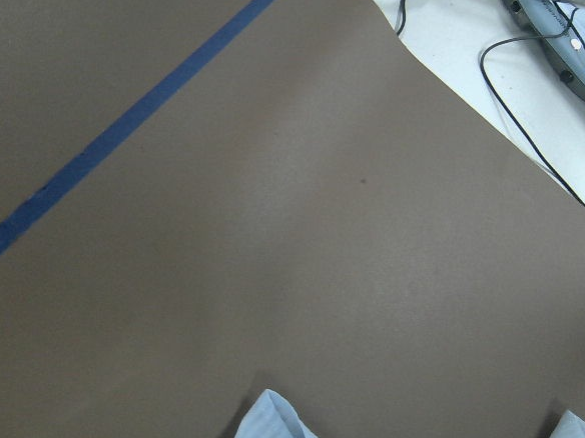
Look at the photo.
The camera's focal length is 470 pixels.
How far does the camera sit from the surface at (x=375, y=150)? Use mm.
Around 297 mm
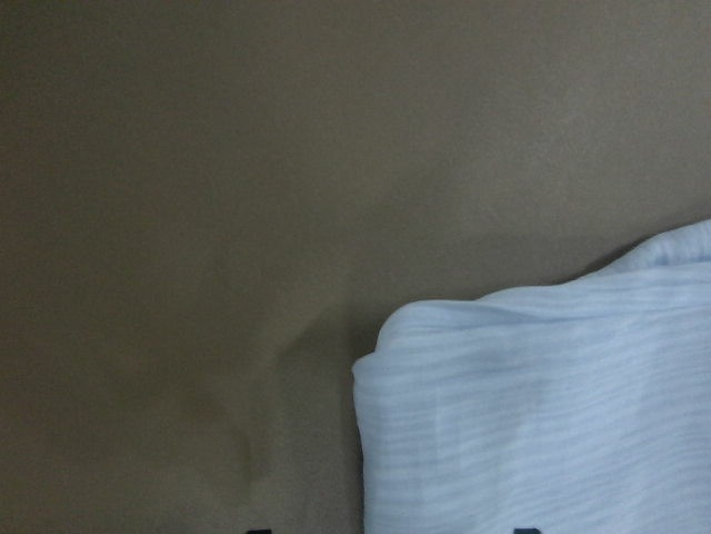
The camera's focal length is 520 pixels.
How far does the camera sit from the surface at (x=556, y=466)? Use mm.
Around 172 mm
